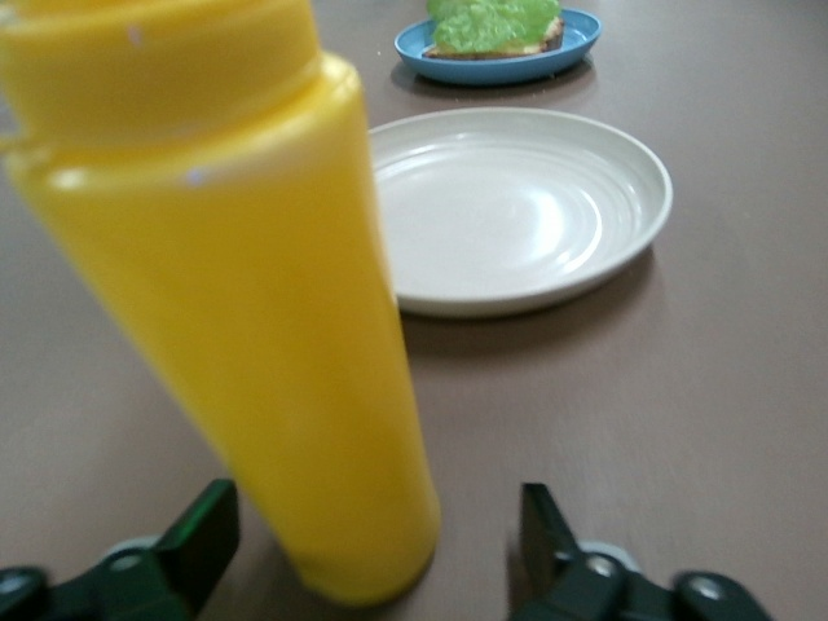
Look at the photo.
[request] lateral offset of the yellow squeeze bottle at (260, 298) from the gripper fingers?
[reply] 1cm to the left
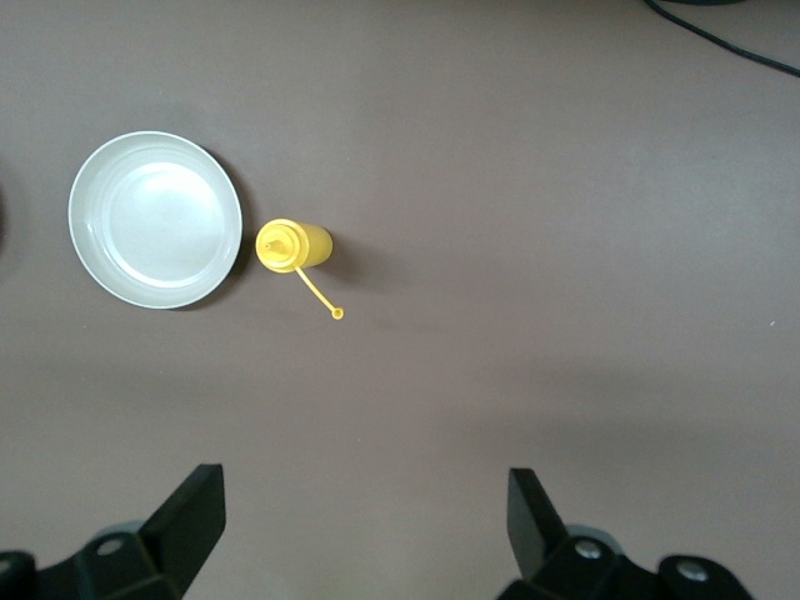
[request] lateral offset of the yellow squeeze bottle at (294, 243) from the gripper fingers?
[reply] 8cm to the left
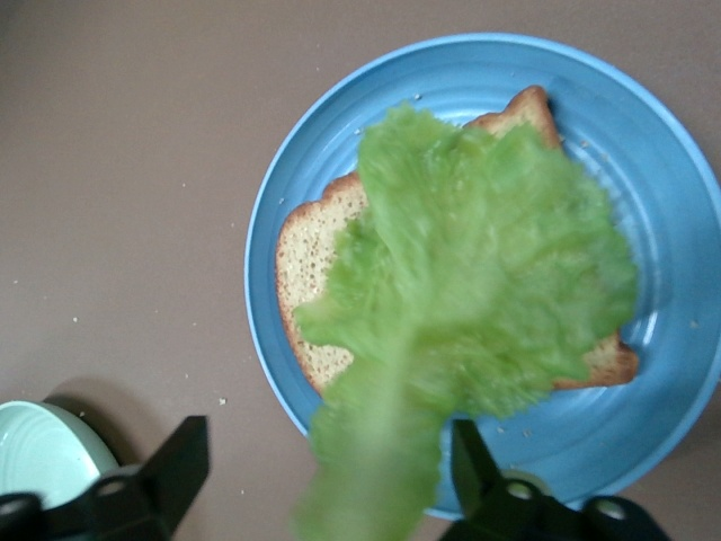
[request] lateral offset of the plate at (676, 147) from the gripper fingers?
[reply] 12cm to the right
